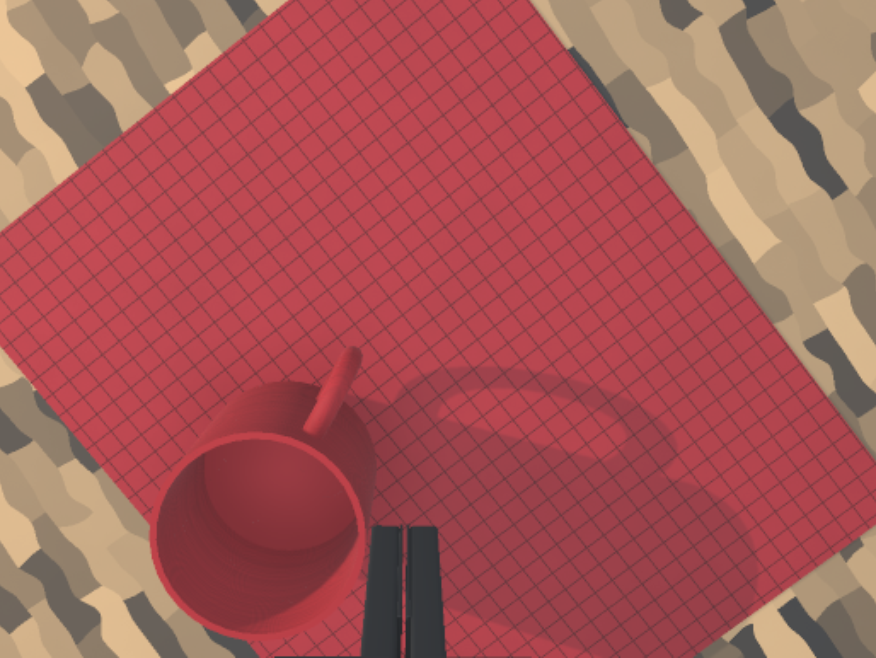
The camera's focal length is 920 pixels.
> So how far away from us is the mug at [270, 510] in this picture? Answer in centimetres. No need to be exact.
It's about 47 centimetres away.
> So how far away from us is point [230, 512] in this picture? Answer in centimetres. No need to be exact.
It's about 47 centimetres away.
> So how far away from us is point [106, 183] in this picture? Answer in centimetres. No need to be exact.
It's about 46 centimetres away.
